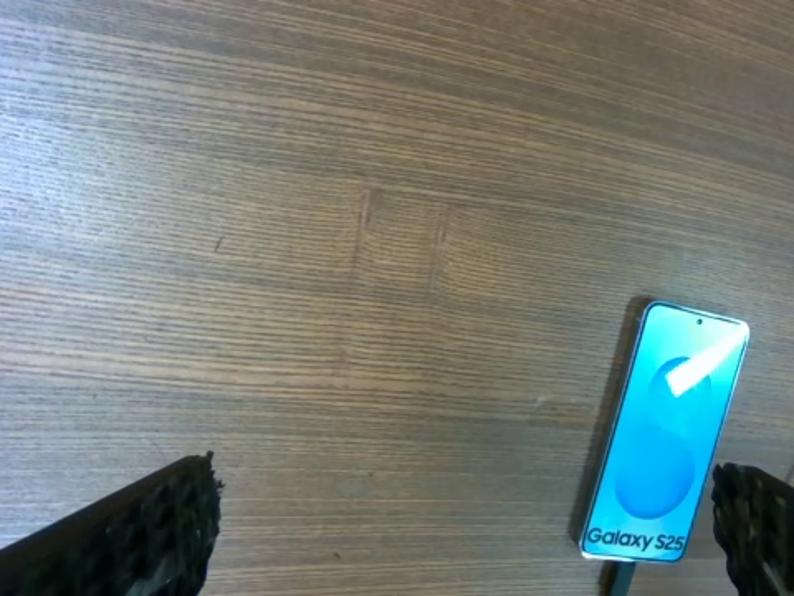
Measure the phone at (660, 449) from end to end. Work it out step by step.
Actual size ≈ 14.6 cm
Edge pixels: (630, 560), (699, 311)
Apparent size = √((699 − 630)² + (560 − 311)²) = 258 px
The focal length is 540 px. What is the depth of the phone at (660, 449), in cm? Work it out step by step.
Distance from the camera = focal length × actual size / apparent size = 540 × 14.6 / 258 = 30.6 cm
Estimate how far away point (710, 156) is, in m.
0.293
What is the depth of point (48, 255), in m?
0.214
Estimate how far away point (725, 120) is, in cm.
29.2
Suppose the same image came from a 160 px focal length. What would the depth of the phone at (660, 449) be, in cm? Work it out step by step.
Distance from the camera = focal length × actual size / apparent size = 160 × 14.6 / 258 = 9.1 cm
